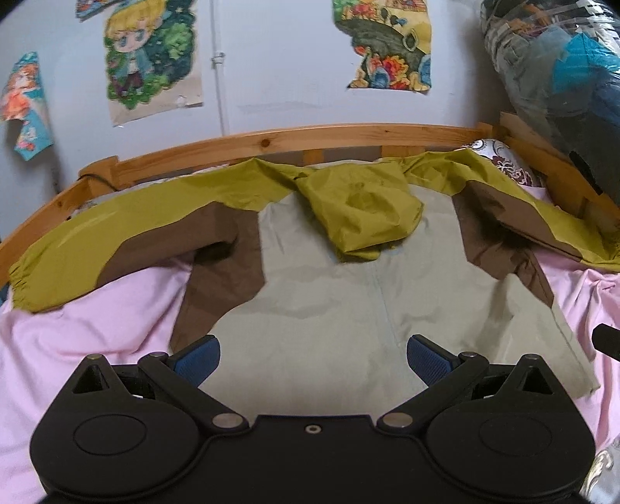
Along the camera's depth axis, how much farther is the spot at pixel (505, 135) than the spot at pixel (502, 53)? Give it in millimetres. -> around 193 mm
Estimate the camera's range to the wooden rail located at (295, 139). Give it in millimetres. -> around 585 mm
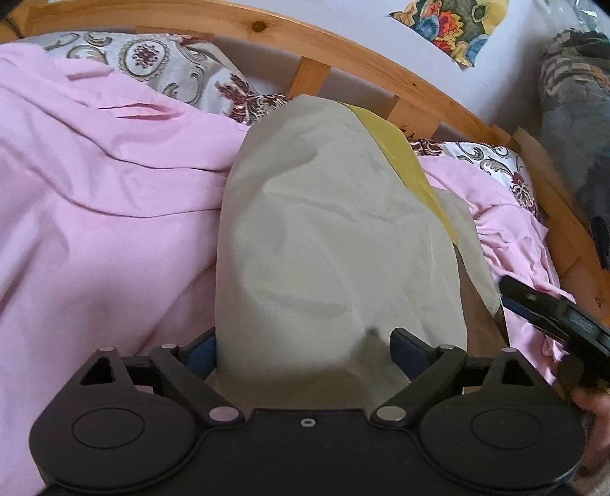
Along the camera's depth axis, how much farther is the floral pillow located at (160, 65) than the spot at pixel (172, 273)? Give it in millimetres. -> around 53 mm
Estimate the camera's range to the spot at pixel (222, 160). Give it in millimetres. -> around 261 mm
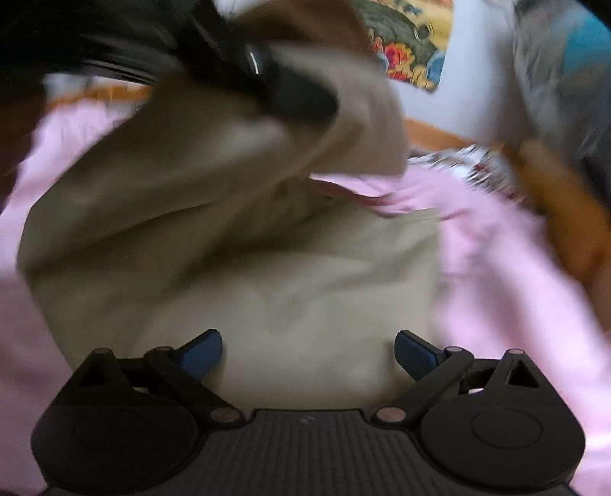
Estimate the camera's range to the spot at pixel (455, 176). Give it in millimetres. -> around 352 mm
